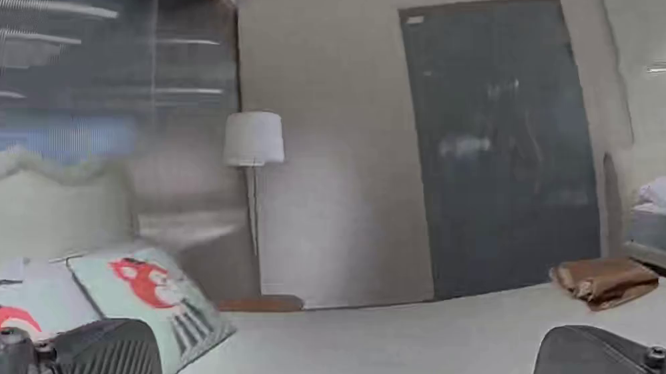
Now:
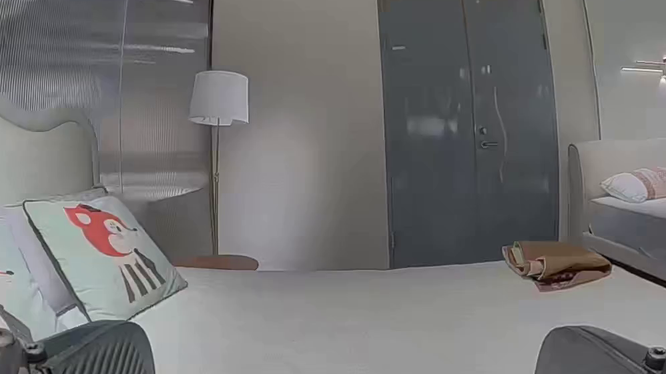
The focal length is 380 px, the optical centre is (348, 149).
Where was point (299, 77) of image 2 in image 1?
[330, 110]
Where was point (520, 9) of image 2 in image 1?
[542, 21]
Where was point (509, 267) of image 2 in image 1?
[557, 288]
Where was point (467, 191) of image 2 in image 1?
[507, 211]
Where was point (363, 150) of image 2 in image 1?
[399, 178]
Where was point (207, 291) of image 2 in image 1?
[249, 331]
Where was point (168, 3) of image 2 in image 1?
[194, 46]
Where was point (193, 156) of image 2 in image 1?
[231, 198]
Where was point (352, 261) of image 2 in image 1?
[396, 290]
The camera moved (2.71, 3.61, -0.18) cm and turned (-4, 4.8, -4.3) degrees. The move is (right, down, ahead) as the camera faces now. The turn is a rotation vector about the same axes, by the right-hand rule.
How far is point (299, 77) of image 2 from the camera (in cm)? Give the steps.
Match in image 1: (330, 110)
Lens distortion: small
With the camera's turn undone = (330, 110) rotated by (4, -4.8, 4.3) degrees = (302, 80)
Shift in x = 302 - 299 = 3 px, too small to triangulate
Estimated depth ≈ 292.8 cm
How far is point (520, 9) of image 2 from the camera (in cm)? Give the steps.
Match in image 1: (542, 21)
Lens distortion: too large to triangulate
Estimated depth ≈ 288.2 cm
